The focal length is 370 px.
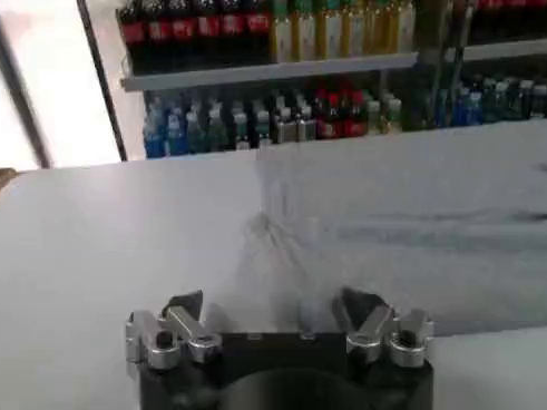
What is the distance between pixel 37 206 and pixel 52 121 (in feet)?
5.434

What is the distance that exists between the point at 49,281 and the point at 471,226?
31.3 cm

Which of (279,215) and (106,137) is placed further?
(106,137)

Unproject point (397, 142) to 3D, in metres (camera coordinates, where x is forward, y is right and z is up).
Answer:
(0.417, 0.136, 0.070)

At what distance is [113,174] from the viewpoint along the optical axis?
38.5 centimetres

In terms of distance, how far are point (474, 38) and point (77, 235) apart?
1262mm

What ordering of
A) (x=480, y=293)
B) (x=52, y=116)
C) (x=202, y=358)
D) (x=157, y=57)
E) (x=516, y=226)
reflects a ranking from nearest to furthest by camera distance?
(x=202, y=358)
(x=480, y=293)
(x=516, y=226)
(x=157, y=57)
(x=52, y=116)

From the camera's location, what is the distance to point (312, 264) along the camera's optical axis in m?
0.256

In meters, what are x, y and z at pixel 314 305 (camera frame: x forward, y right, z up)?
(0.224, 0.025, -0.061)

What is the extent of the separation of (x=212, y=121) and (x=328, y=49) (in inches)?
16.13

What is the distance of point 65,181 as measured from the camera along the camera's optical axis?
0.380 meters

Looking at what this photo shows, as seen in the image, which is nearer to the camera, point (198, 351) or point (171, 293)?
point (198, 351)

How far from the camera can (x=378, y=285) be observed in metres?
0.237

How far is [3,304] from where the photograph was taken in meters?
0.233

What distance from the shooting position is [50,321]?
0.721ft

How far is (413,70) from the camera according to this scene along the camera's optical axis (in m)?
1.172

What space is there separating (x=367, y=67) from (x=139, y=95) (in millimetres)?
837

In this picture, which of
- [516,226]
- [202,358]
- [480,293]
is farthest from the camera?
[516,226]

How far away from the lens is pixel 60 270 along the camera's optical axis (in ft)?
0.852

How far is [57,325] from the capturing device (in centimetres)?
21.6

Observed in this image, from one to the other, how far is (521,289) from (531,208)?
10.1cm

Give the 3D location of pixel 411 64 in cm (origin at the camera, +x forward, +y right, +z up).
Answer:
(113.8, 41.5, 42.6)

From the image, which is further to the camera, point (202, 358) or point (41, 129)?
point (41, 129)
